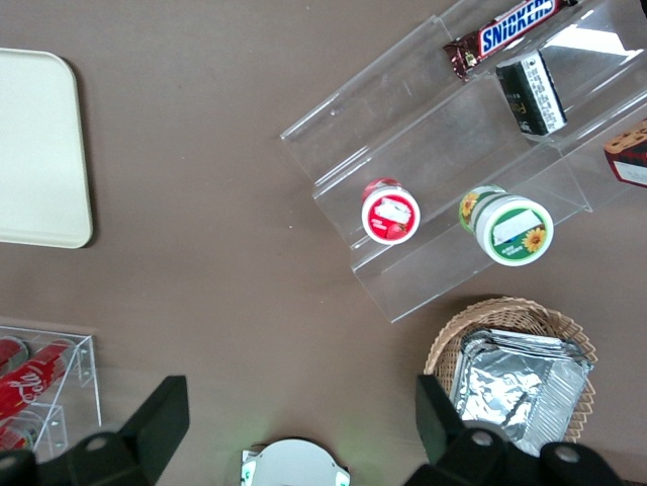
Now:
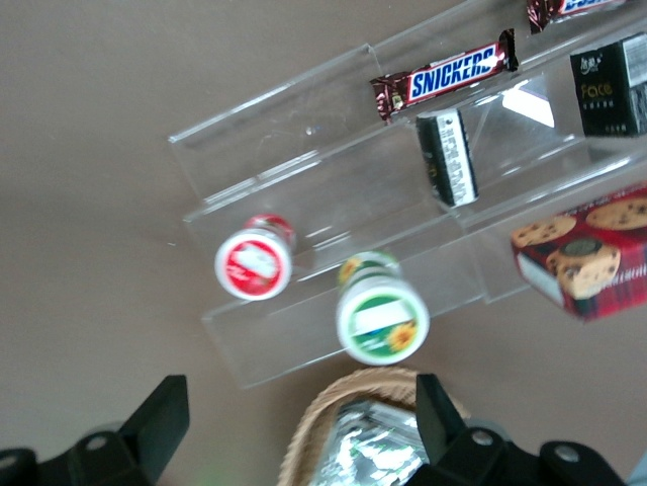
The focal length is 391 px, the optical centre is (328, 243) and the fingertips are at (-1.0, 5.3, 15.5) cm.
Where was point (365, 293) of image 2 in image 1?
[499, 209]
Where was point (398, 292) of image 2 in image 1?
[526, 203]
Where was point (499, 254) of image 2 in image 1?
[593, 168]
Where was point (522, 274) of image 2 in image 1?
[620, 177]
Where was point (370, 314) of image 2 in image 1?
[507, 225]
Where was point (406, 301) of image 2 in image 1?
[534, 209]
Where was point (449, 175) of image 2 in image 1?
[539, 108]
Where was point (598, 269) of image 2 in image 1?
out of view
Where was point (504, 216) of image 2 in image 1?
[595, 133]
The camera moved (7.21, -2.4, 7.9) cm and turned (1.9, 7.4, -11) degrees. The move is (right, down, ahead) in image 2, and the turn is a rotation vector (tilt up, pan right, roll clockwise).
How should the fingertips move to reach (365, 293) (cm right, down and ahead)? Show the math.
In image 1: (499, 209)
Lens distortion: small
Without the rotation = (499, 209) rotated by (-1.9, -7.4, 11) degrees = (444, 250)
Shift in x = 444 - 365 = 79 px
Pixels from centre = 444 - 328 = 116 px
Depth = (focal length * move right - pixels from centre * move ahead) / shift = (391 * 7.21 - 116 * 7.9) / 79 = (2819.11 - 916.4) / 79 = 1902.71 / 79 = 24.1 cm
Right of the camera = (x - centre x) * depth / focal length = (365 - 328) * 24.1 / 391 = 2.3 cm
Down from the camera = (y - centre y) * depth / focal length = (293 - 243) * 24.1 / 391 = 3.1 cm
Offset = (right, down, depth) - fingertips = (2.3, 3.1, 24.1) - (-1.0, 5.3, 15.5) = (3.3, -2.2, 8.6) cm
If I closed now, would that point be between the fingertips? no
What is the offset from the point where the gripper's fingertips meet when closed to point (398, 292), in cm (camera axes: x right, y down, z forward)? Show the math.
In image 1: (526, 203)
Lens distortion: small
Without the rotation = (526, 203) rotated by (-1.9, -7.4, 11) degrees = (469, 249)
Shift in x = 469 - 398 = 71 px
Pixels from centre = 469 - 328 = 141 px
Depth = (focal length * move right - pixels from centre * move ahead) / shift = (391 * 7.21 - 141 * 7.9) / 71 = (2819.11 - 1113.9) / 71 = 1705.21 / 71 = 24.0 cm
Right of the camera = (x - centre x) * depth / focal length = (398 - 328) * 24.0 / 391 = 4.3 cm
Down from the camera = (y - centre y) * depth / focal length = (292 - 243) * 24.0 / 391 = 3.0 cm
Offset = (right, down, depth) - fingertips = (4.3, 3.0, 24.0) - (-1.0, 5.3, 15.5) = (5.3, -2.3, 8.5) cm
If I closed now, would that point be between the fingertips? no
